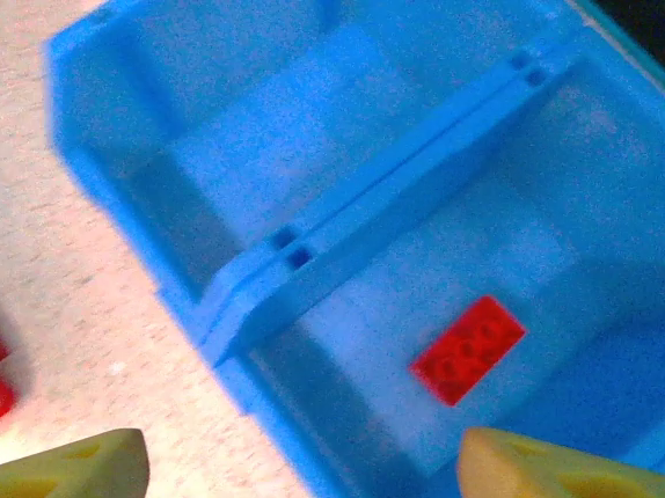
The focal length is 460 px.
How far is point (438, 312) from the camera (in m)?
0.29
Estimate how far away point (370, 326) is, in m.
0.29
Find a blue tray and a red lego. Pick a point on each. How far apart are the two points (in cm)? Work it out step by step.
Blue tray: pixel (216, 122), depth: about 32.2 cm
Red lego: pixel (470, 348), depth: about 26.7 cm
Difference across the image: about 22.1 cm
Depth difference = 32.2 - 26.7 = 5.5 cm
Distance = sqrt(difference across the image^2 + depth difference^2) = sqrt(22.1^2 + 5.5^2) = 22.8 cm
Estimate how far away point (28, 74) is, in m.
0.34
